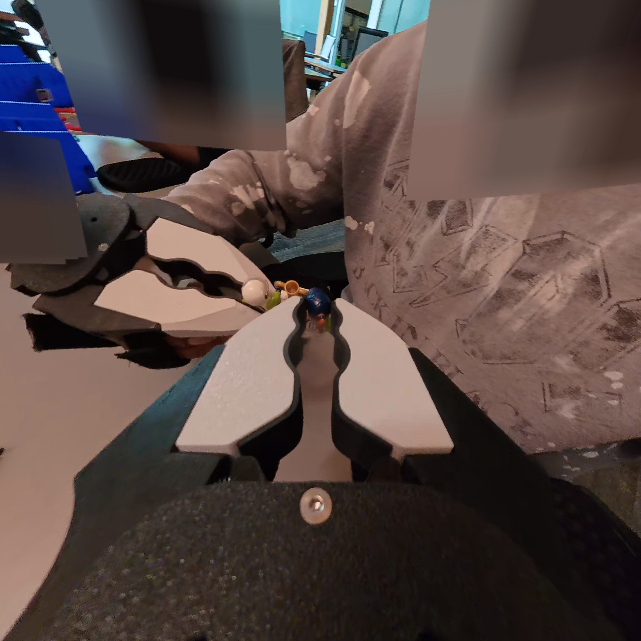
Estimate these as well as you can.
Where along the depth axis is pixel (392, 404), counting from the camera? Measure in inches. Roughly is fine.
3 in
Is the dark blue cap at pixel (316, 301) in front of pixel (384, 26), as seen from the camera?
yes
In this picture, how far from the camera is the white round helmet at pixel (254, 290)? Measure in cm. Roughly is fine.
14 cm
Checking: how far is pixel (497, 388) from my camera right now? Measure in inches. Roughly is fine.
10 in
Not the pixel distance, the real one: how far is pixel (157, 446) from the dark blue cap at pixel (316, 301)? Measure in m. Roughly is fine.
0.09 m
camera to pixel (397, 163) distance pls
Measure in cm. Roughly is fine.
28 cm
